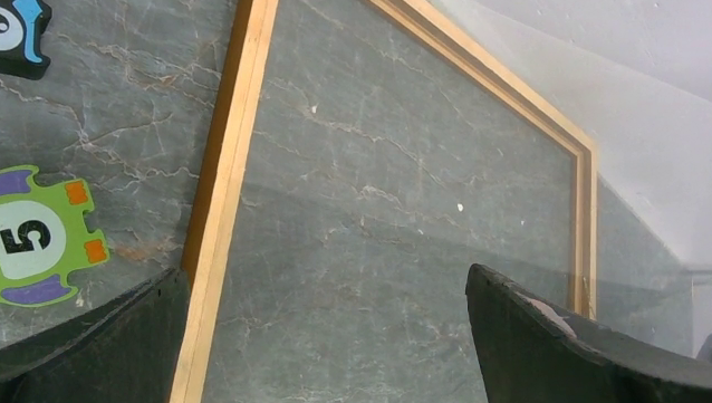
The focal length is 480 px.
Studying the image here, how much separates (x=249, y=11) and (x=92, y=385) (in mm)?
228

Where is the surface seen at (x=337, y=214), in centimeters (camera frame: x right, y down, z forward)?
(-1.2, 0.9, 30.8)

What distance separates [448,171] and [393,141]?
0.06 meters

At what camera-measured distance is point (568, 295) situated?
0.51 meters

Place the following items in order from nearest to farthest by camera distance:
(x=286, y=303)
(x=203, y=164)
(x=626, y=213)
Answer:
(x=203, y=164) < (x=286, y=303) < (x=626, y=213)

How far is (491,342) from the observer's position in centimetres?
12.5

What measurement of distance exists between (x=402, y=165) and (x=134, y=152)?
19.1 cm

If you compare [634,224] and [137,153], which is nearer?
[137,153]

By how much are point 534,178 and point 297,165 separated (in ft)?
0.94

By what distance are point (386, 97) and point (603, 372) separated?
0.30 meters

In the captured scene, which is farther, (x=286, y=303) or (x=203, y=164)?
(x=286, y=303)

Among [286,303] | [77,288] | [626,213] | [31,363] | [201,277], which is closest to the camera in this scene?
[31,363]

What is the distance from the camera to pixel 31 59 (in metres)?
0.19

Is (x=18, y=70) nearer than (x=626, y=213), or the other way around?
(x=18, y=70)

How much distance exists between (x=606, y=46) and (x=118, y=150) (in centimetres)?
43.1

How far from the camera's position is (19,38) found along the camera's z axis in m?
0.18

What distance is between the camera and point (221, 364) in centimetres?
24.2

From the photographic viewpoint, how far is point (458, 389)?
368 millimetres

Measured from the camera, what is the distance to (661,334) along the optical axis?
2.270ft

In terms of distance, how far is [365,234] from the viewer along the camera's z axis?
0.32m

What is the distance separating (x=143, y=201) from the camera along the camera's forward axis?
227 millimetres

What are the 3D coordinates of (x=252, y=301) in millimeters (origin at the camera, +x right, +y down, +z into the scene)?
(-57, 55, 259)

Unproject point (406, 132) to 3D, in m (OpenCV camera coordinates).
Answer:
(0.037, -0.051, 0.364)
